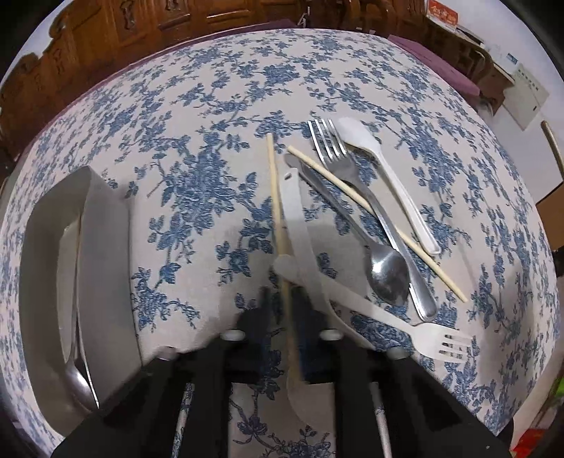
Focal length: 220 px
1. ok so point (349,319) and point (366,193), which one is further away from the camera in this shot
Point (366,193)
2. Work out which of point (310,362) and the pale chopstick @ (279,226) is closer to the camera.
Point (310,362)
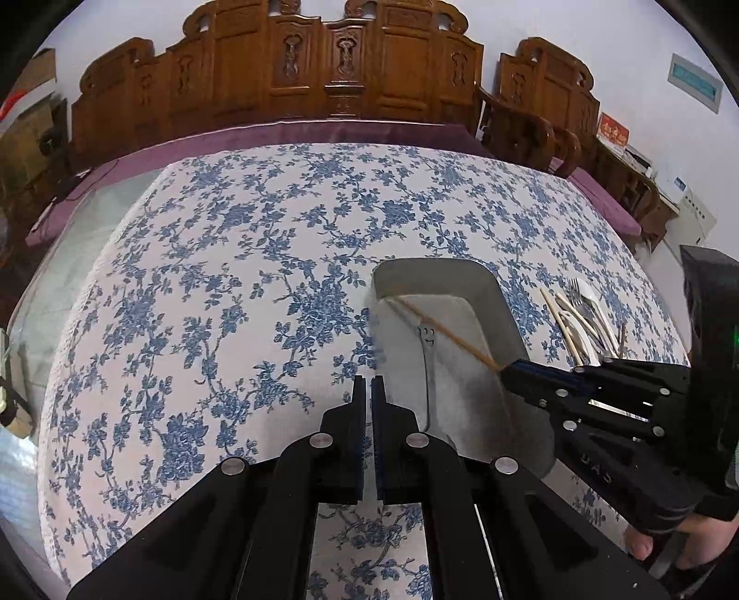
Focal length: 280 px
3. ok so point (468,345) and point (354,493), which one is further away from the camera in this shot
Point (468,345)
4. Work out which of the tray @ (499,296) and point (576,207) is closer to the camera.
The tray @ (499,296)
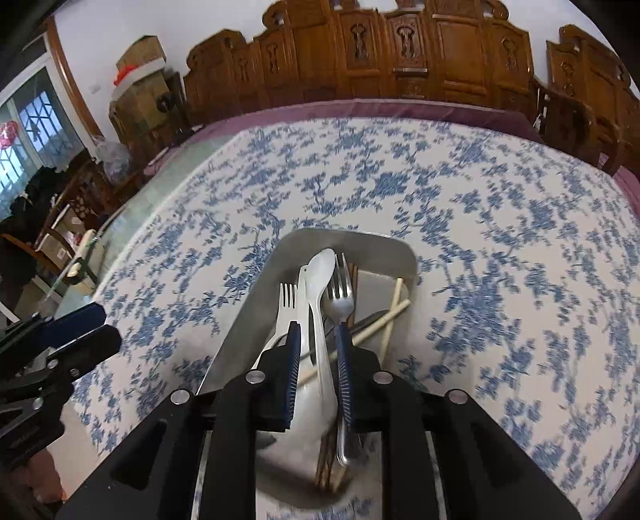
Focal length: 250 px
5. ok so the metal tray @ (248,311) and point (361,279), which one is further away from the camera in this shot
Point (361,279)
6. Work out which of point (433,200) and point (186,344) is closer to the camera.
Point (186,344)
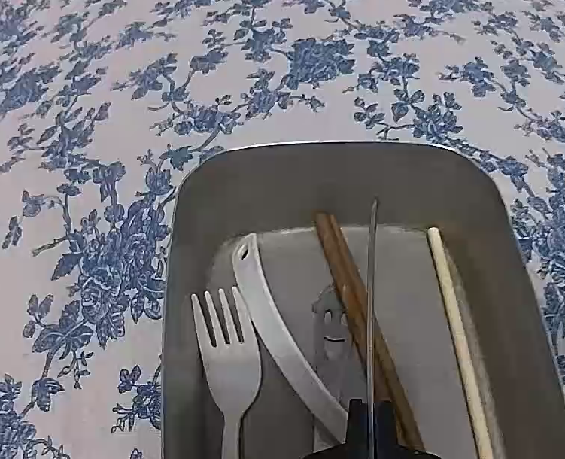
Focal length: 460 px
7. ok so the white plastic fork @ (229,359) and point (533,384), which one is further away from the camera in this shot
The white plastic fork @ (229,359)
